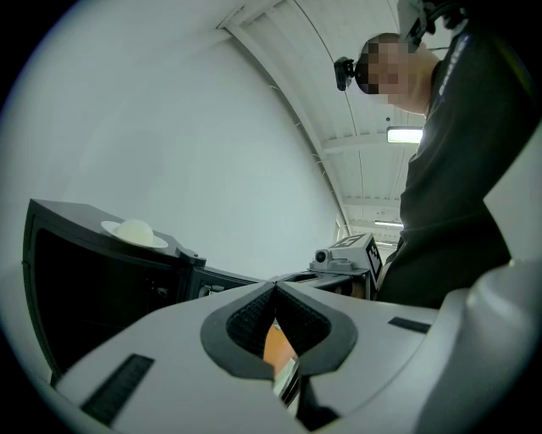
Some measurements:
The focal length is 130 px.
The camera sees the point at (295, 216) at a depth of 152.6 centimetres.
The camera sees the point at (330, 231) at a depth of 261.1 centimetres.
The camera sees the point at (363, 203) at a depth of 261.5 centimetres.
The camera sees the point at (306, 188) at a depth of 172.0 centimetres.
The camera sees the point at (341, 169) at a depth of 214.3 centimetres.
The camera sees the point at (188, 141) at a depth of 60.0 centimetres.
